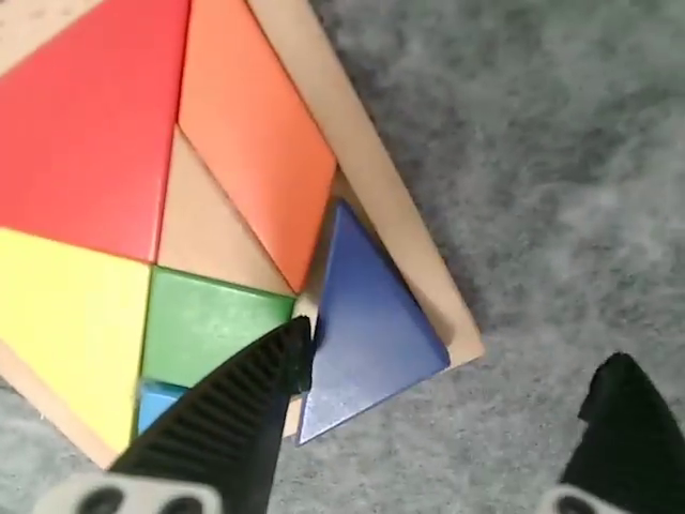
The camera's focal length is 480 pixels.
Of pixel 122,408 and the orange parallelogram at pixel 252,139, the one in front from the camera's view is the orange parallelogram at pixel 252,139.
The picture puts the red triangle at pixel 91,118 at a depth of 0.107 m.
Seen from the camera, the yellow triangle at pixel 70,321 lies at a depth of 0.129 m.
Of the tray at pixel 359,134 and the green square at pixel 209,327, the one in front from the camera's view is the tray.
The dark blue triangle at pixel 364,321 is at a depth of 0.116 m.
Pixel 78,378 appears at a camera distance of 0.137 m.
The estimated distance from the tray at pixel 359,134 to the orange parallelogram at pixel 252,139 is 0.024 m.
